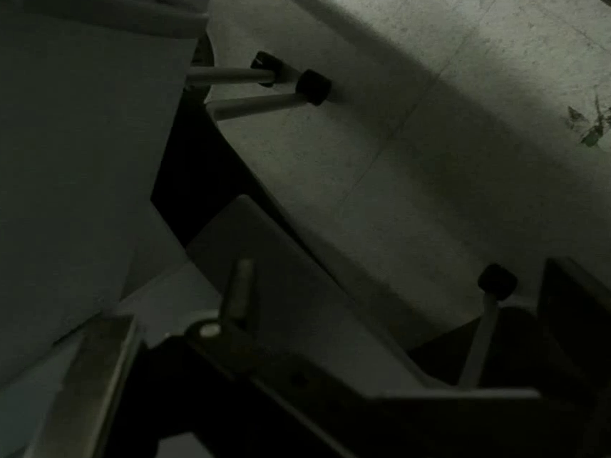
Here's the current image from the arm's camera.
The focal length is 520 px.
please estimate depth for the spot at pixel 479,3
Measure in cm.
The camera is separated from the spot at pixel 479,3 by 79.7 centimeters.
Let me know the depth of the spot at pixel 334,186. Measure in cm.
The estimated depth of the spot at pixel 334,186 from the camera is 95.0 centimeters.
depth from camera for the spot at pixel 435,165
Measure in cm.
Along the camera's viewing axis, the spot at pixel 435,165 is 88.2 centimeters out.
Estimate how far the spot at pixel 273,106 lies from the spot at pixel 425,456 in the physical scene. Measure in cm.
The spot at pixel 273,106 lies at a distance from the spot at pixel 425,456 of about 67.8 centimeters.
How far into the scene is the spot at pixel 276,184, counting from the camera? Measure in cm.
The spot at pixel 276,184 sits 98.6 centimeters from the camera.
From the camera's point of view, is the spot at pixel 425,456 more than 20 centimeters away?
No.
